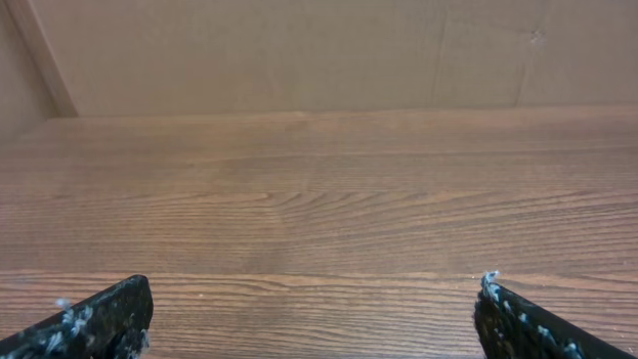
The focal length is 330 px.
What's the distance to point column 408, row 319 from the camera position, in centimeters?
It's roughly 25.5 cm from the lens.

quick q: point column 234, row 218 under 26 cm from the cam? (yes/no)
no

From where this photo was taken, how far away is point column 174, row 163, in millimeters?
Somewhere near 478 mm.

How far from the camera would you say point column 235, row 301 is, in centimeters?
The camera is 27.7 cm from point column 235, row 301.

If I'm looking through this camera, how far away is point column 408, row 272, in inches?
Somewhere near 11.5 in.

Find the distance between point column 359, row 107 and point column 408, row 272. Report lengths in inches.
Close to 15.1 in.

